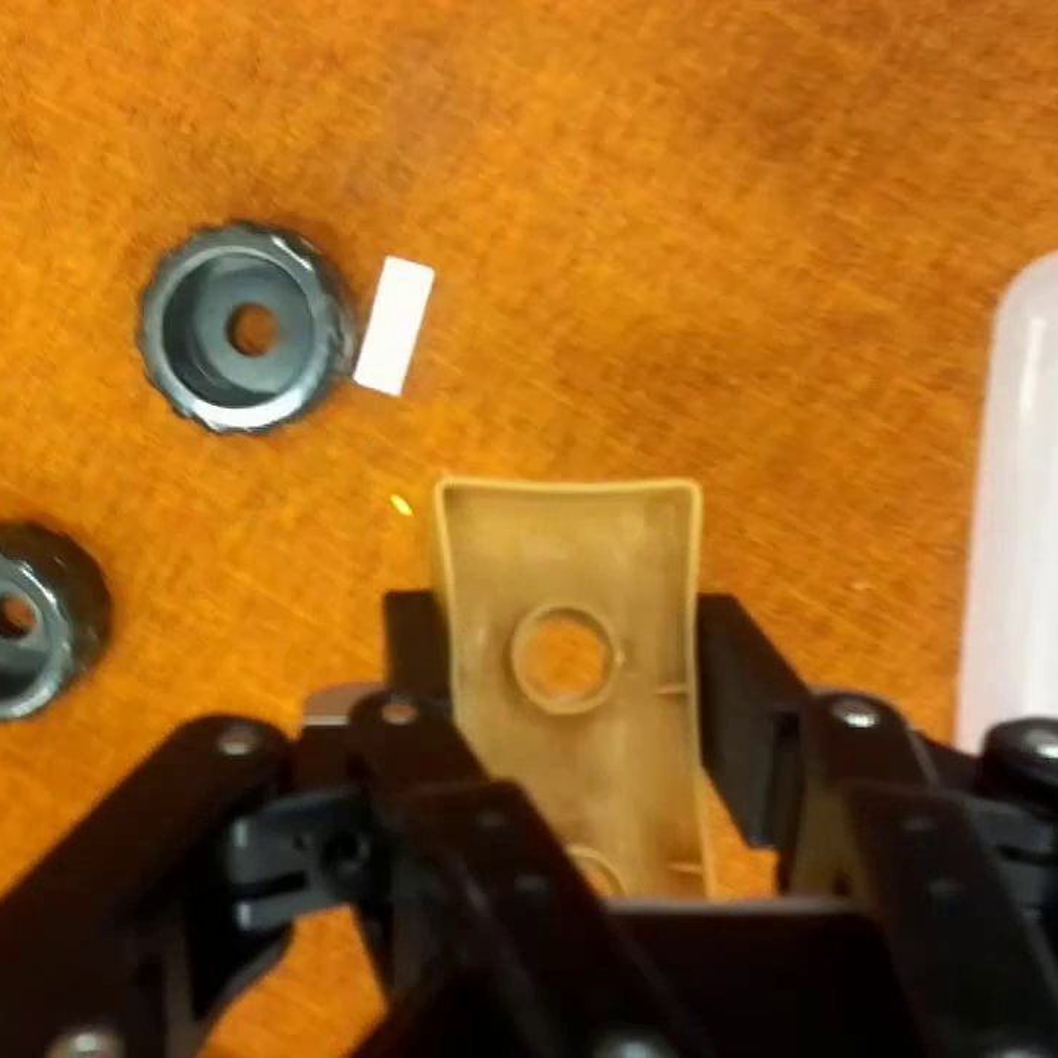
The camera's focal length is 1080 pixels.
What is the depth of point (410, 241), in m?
0.320
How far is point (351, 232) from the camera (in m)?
0.322
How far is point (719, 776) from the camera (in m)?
0.153
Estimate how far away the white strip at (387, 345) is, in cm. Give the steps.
Real size ≈ 4.0 cm
Endpoints: (375, 392), (411, 261)
Size in pixels = sqrt((411 - 375)^2 + (392 - 261)^2) = 136 px
Distance = focal length * real size / size in pixels = 1080 * 4.0 / 136 = 31.8 cm
